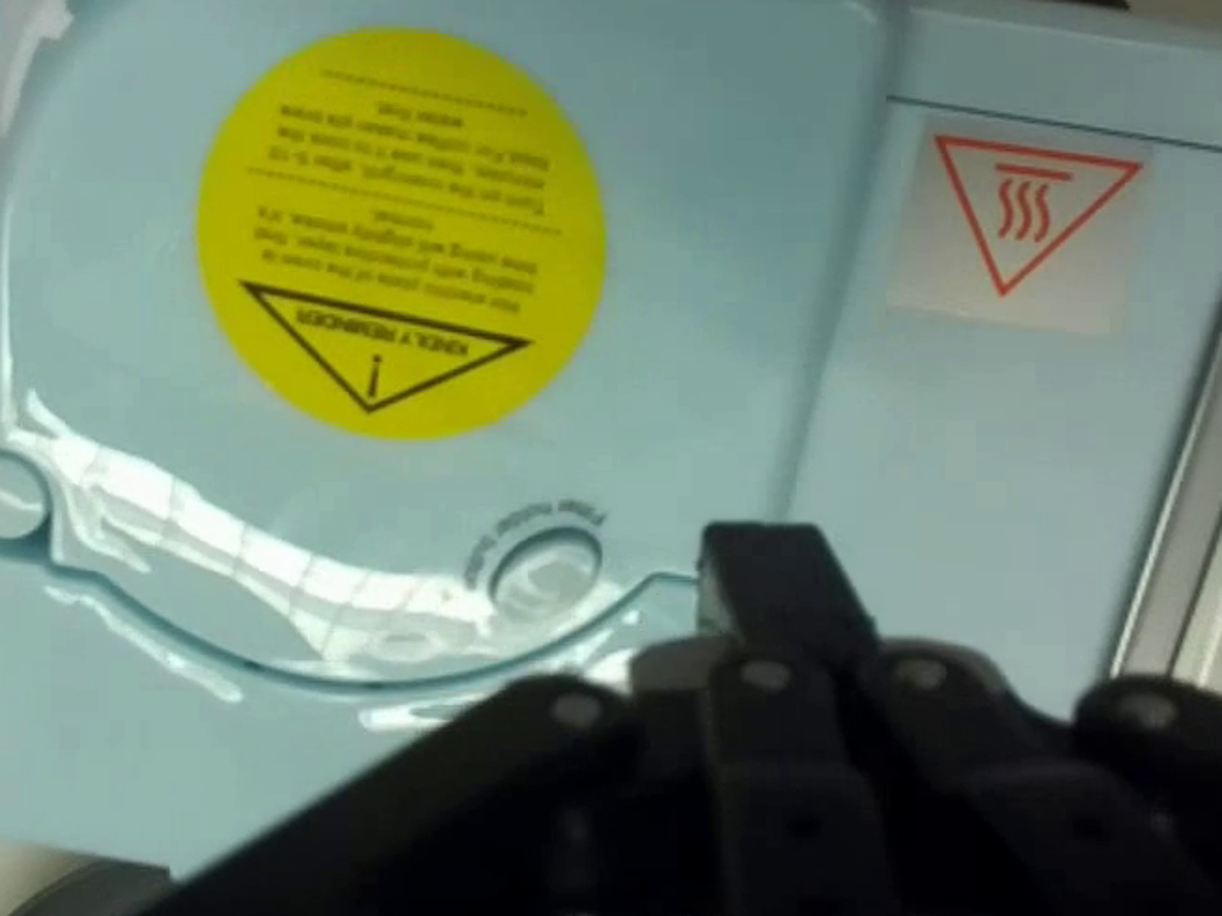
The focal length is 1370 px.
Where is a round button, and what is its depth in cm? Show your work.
Position in the image: (543, 579)
Edges: (499, 605), (597, 544)
Size in pixels = sqrt((597 - 499)**2 + (605 - 544)**2) = 115 px
Real size ~ 2.0 cm
Depth = focal length * real size / size in pixels = 1370 * 2.0 / 115 = 23.8 cm
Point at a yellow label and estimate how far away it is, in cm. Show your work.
Position in the image: (402, 219)
Edges: (400, 30), (400, 439)
Size in pixels = 439 - 30 = 409 px
Real size ~ 6.4 cm
Depth = focal length * real size / size in pixels = 1370 * 6.4 / 409 = 21.4 cm
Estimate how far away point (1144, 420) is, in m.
0.220
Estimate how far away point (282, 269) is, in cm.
21.8
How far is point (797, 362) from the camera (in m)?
0.216
